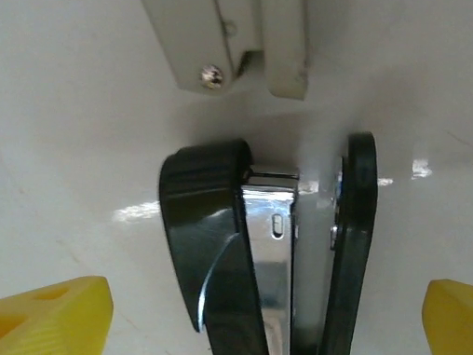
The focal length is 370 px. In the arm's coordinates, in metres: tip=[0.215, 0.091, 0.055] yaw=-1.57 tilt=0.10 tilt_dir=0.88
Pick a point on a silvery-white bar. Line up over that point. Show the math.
Silvery-white bar: pixel (237, 7)
Spot straight below the gripper: (272, 246)
Error right in the picture ≈ -0.008 m
Error up in the picture ≈ 0.068 m
Picture right, in the arm's axes = (cos(yaw), sin(yaw)) = (cos(-1.57), sin(-1.57)) = (0.001, -1.000)
Picture up, in the arm's axes = (-sin(yaw), cos(yaw)) = (1.000, 0.001)
Move = error right · picture right + error up · picture up = -0.008 · (0.001, -1.000) + 0.068 · (1.000, 0.001) = (0.068, 0.008) m
Target = tip + move = (0.215, 0.091) + (0.068, 0.008) = (0.283, 0.099) m
Distance to move = √(0.068² + 0.008²) = 0.068 m
Already lined up (within 0.02 m)? 0.068 ≥ 0.02, so no
